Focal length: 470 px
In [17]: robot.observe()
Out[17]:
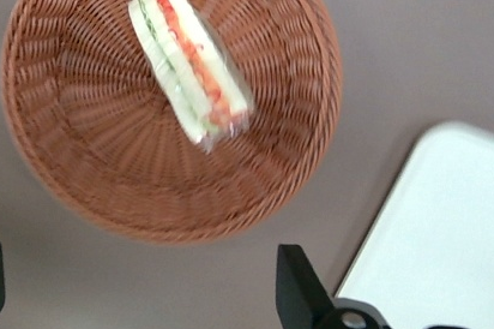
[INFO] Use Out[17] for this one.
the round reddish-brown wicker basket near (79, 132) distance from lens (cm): 46.0
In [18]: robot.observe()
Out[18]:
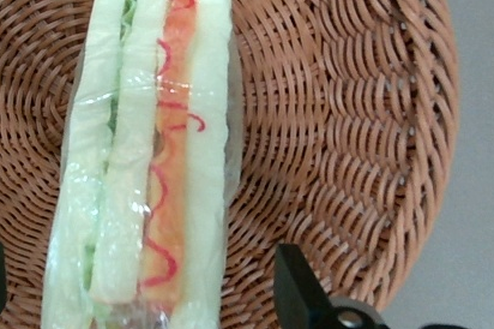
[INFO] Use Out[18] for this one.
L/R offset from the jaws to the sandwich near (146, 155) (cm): right: 0.3
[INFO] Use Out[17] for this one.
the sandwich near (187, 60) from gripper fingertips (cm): 20.1
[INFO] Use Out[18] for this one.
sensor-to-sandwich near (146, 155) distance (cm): 13.6
